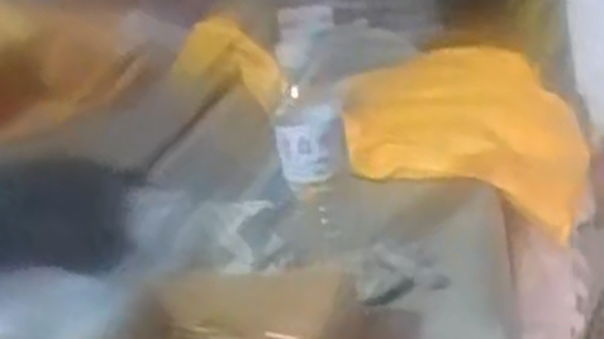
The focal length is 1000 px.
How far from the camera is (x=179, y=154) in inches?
49.87

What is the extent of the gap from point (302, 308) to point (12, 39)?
0.584 meters

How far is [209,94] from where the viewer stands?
4.001 feet

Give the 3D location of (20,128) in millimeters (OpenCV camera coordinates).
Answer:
(-359, -53, 1273)

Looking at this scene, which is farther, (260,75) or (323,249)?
(260,75)

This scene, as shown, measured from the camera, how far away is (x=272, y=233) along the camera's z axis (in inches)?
36.44

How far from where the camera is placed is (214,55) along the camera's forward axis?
47.60 inches

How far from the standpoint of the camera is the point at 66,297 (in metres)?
0.845

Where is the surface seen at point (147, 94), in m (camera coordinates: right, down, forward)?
(-0.188, -0.092, 1.218)

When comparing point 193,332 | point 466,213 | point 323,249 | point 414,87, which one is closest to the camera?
point 193,332

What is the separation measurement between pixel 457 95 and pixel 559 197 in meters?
0.205

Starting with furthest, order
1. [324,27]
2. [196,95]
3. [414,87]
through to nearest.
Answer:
[324,27] → [414,87] → [196,95]

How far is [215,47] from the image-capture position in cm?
120.6

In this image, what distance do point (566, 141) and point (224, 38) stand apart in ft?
1.543

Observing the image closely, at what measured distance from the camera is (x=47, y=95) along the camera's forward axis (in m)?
1.244

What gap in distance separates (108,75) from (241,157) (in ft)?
0.624

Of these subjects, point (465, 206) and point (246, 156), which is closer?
point (465, 206)

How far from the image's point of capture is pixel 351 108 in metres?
1.339

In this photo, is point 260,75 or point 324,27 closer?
point 260,75

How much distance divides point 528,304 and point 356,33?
1.370 meters

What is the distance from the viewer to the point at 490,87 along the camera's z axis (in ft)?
4.291

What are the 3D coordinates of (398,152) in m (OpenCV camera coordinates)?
(0.115, -0.020, 1.195)

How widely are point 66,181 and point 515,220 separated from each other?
0.538 meters
